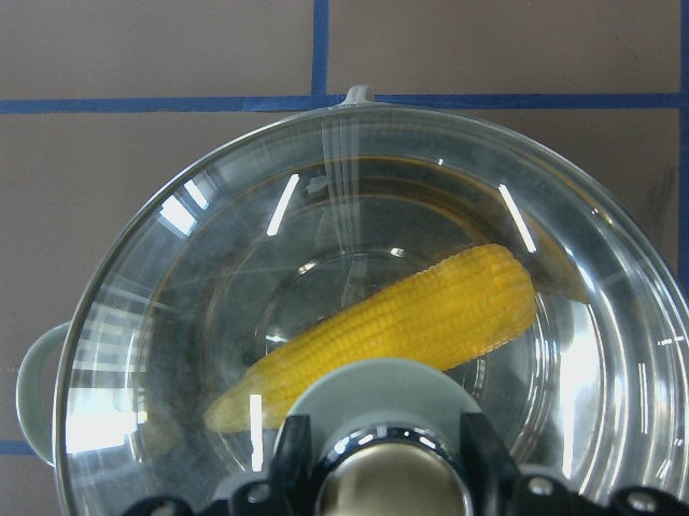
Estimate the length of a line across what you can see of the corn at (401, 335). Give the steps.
Actual span: about 16.8 cm
Endpoints: (209, 428), (527, 276)
Apparent span = sqrt((527 - 209)^2 + (428 - 276)^2) = 352 px
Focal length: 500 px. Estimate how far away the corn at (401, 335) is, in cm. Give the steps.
Depth = focal length * actual span / apparent span = 500 * 16.8 / 352 = 23.9 cm
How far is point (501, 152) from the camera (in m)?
0.201
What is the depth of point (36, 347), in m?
0.220
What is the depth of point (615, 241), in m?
0.197
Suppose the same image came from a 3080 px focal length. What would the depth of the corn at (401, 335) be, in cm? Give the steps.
Depth = focal length * actual span / apparent span = 3080 * 16.8 / 352 = 147.0 cm
